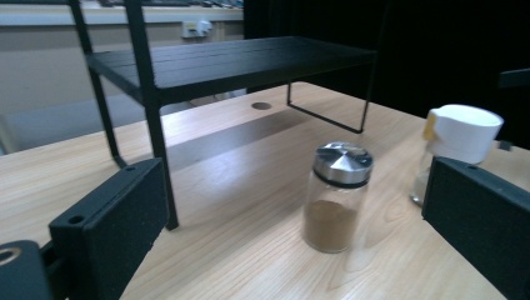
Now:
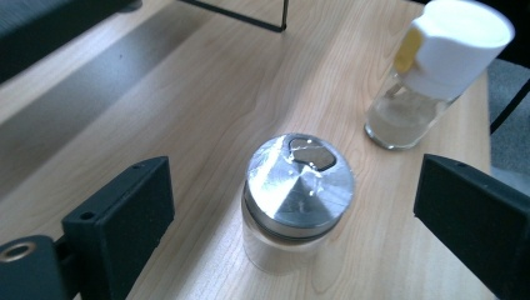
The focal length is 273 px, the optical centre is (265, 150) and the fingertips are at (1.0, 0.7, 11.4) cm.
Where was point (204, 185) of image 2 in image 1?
[284, 194]
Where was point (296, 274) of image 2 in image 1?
[334, 256]
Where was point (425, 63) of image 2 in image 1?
[441, 133]
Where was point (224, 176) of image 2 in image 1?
[298, 194]
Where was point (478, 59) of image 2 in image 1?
[479, 132]
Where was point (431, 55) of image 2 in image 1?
[445, 128]
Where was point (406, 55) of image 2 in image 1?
[428, 129]
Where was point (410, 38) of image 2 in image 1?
[431, 118]
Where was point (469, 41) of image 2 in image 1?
[470, 122]
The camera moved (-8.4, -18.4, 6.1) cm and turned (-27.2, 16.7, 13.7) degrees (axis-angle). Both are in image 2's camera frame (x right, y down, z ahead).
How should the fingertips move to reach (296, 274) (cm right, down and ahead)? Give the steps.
Match in image 1: (334, 256)
Lens distortion: small
Without the rotation = (334, 256) rotated by (27.2, -16.7, -13.7) degrees = (257, 112)
Parallax in y = 112 - 274 = -162 px
Pixels from centre = 112 - 150 = -38 px
Depth = (focal length * move down - pixels from centre * move ahead) / parallax = (273 * (-18.4) - (-38) * 6.1) / (-162) = (-5023.2 - (-231.8)) / (-162) = -4791.4 / (-162) = 29.6 cm
Right of the camera: about 3.5 cm
Down from the camera: about 13.6 cm
From the fingertips = (right, down, depth) - fingertips = (3.5, 13.6, 29.6) - (1.0, 0.7, 11.4) = (2.5, 12.9, 18.2) cm
If I closed now, would that point be between the fingertips? no
